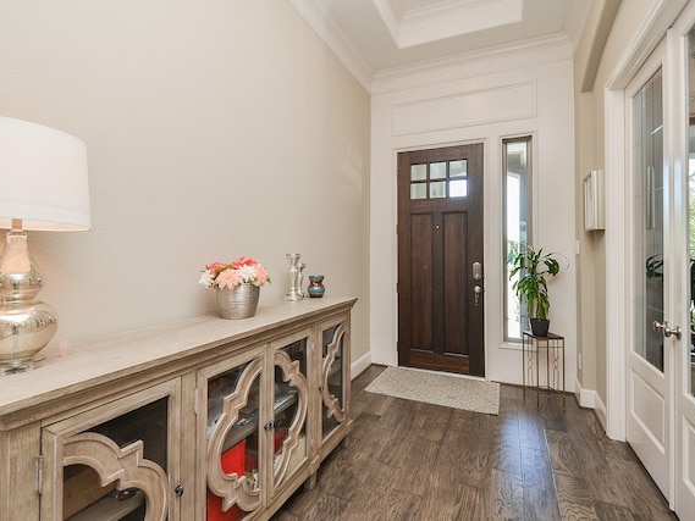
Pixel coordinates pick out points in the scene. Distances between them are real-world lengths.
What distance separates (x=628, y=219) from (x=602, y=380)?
3.72 feet

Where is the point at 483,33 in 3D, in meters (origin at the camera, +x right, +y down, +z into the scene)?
(1.17, -1.98, 3.23)

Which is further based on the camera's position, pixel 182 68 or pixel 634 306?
pixel 634 306

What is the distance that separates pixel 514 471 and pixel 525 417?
0.78 metres

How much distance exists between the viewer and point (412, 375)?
3.64m

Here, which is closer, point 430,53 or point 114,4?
point 114,4

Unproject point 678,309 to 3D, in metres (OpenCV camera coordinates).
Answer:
(1.47, 0.22, 1.70)

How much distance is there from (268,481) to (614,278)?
235 centimetres

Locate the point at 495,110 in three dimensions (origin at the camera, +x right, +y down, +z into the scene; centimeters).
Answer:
(138, -142, 350)

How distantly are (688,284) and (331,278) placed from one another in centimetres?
219

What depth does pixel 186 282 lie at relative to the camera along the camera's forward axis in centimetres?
169

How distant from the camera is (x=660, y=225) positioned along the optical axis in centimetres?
191

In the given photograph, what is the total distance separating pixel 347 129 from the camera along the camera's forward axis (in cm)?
341

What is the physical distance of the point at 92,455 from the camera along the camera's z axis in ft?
2.93

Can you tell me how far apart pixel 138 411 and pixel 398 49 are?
358cm

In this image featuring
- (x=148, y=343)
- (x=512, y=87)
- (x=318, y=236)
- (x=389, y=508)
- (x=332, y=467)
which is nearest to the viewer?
(x=148, y=343)

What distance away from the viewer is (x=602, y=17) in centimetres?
228

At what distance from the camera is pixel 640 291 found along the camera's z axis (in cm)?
219

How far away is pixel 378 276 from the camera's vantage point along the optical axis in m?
3.96

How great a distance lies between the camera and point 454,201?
12.0ft

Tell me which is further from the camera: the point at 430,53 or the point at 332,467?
the point at 430,53

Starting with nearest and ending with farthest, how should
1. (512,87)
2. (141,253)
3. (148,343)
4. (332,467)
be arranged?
(148,343)
(141,253)
(332,467)
(512,87)

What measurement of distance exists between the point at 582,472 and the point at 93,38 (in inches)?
121
